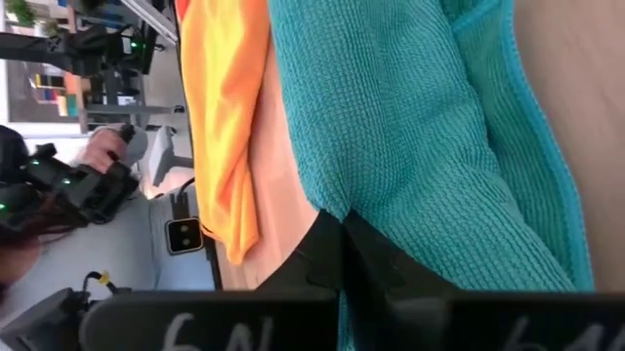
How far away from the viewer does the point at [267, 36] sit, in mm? around 260 mm
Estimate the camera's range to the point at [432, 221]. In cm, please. around 10.0 cm
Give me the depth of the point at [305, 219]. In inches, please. around 9.6 in
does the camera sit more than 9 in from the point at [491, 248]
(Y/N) N
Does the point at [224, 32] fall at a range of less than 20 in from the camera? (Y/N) Y
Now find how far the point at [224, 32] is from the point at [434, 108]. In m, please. around 0.219 m
